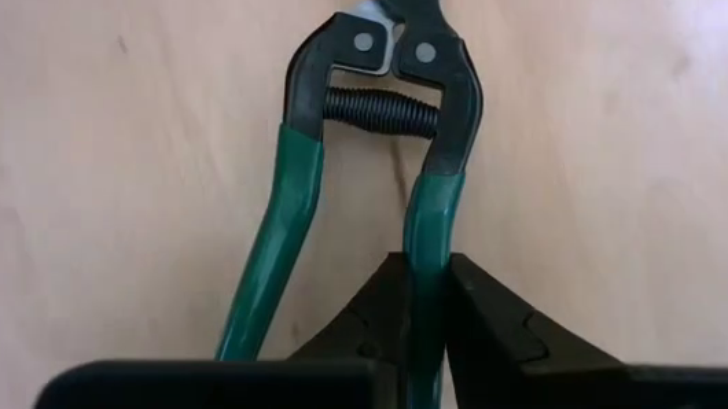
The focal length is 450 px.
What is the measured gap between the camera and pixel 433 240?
0.311ft

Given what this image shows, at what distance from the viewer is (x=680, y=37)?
128mm

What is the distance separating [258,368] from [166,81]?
0.109m

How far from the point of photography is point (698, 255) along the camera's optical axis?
0.410 ft

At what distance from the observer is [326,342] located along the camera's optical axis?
64 millimetres

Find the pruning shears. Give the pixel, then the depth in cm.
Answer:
(378,122), 10.1 cm

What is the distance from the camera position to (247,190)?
0.122 metres

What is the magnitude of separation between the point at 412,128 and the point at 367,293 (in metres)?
0.040

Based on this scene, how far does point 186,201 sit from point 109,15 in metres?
0.056

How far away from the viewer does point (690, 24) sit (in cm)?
12.8

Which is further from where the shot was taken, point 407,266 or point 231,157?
point 231,157

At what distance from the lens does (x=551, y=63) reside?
0.126 meters

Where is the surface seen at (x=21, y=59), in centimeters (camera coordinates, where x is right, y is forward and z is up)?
(-9.3, 12.2, 3.9)

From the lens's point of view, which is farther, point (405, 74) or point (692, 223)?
point (692, 223)

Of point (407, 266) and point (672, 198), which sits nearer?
point (407, 266)

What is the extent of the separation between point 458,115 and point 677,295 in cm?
8.8

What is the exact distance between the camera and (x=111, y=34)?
0.123 m

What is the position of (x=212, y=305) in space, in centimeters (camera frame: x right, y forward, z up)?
(-4.0, 12.1, -2.7)
